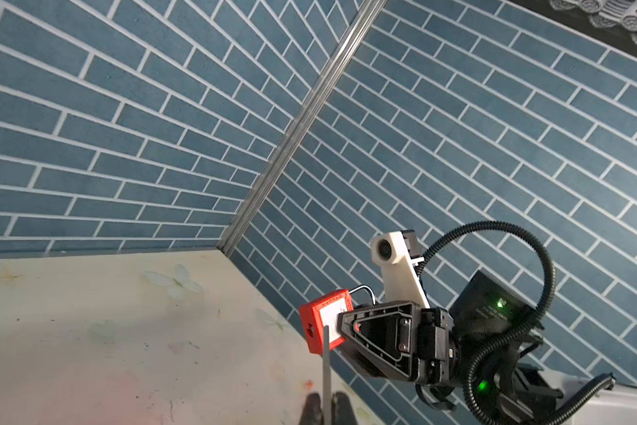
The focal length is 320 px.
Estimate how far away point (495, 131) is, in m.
0.70
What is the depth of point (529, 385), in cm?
35.2
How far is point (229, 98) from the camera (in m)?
0.64
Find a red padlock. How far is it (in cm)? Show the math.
Location: (319, 312)
Edges: (321, 297), (337, 346)
Apparent span = sqrt((337 - 321)**2 + (346 - 297)**2) = 52 px
True span ~ 4.2 cm
Depth = focal length * true span / apparent span = 320 * 4.2 / 52 = 25.8 cm
